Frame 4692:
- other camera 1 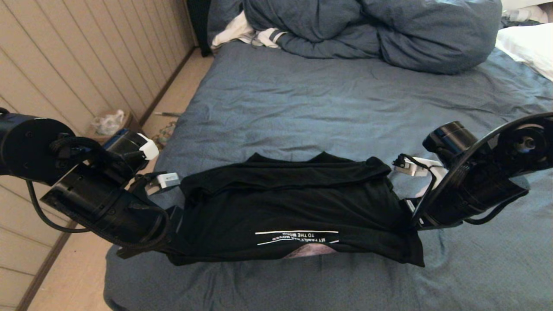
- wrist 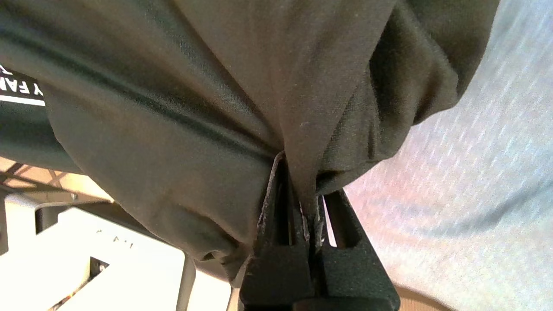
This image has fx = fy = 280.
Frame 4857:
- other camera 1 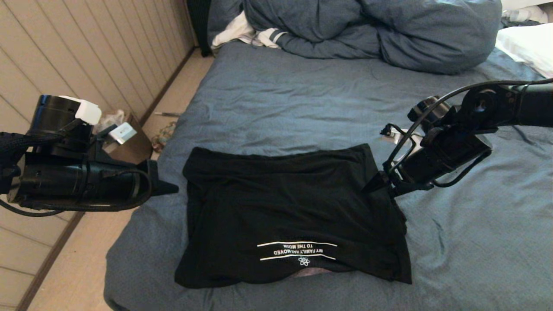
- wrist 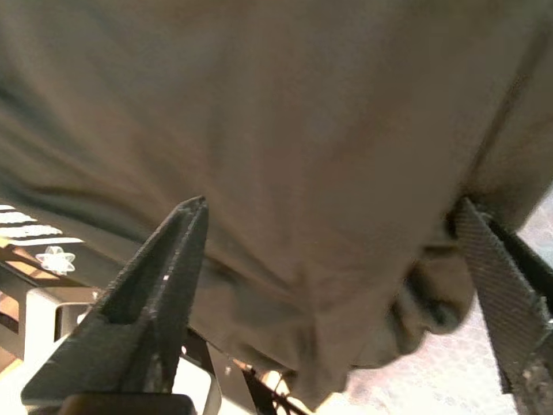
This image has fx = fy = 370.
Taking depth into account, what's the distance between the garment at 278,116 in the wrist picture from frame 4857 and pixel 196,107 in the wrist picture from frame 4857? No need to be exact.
0.03 m

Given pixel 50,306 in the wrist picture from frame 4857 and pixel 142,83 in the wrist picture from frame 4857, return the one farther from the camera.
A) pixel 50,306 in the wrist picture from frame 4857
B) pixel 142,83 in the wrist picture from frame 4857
A) pixel 50,306 in the wrist picture from frame 4857

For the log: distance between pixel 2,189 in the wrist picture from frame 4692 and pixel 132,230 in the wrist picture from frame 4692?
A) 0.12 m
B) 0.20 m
B) 0.20 m

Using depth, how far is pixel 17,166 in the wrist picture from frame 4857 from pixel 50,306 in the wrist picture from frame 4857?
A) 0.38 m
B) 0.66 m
A) 0.38 m

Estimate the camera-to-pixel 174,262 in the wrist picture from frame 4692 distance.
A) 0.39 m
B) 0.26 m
A) 0.39 m

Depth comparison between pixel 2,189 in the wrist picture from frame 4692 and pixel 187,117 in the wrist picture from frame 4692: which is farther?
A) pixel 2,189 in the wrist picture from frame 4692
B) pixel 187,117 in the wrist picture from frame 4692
A) pixel 2,189 in the wrist picture from frame 4692

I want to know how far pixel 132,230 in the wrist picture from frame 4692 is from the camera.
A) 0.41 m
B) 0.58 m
A) 0.41 m

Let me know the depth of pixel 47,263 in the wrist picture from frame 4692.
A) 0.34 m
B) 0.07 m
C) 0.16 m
A) 0.34 m

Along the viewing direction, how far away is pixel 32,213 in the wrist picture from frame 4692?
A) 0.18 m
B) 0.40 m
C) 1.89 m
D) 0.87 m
B) 0.40 m

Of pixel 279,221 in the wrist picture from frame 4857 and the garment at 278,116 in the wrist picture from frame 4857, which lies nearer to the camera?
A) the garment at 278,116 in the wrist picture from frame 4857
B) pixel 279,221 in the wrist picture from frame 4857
A) the garment at 278,116 in the wrist picture from frame 4857

